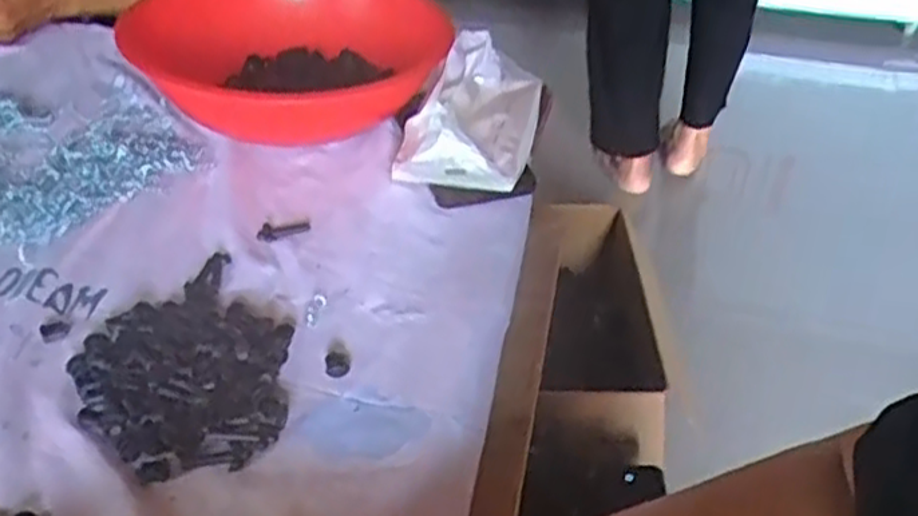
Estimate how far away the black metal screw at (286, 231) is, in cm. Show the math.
Opposite edges: (257, 232), (309, 230)
True size ≈ 3.5 cm
Size in the image = √((309 − 257)² + (232 − 230)²) = 52 px
Focal length ≈ 870 px
Depth = focal length × true size / size in the image = 870 × 3.5 / 52 = 58.6 cm
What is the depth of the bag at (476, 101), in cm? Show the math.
Opposite edges: (486, 29), (435, 185)
True size ≈ 12.3 cm
Size in the image = √((486 − 435)² + (185 − 29)²) = 164 px
Depth = focal length × true size / size in the image = 870 × 12.3 / 164 = 65.2 cm
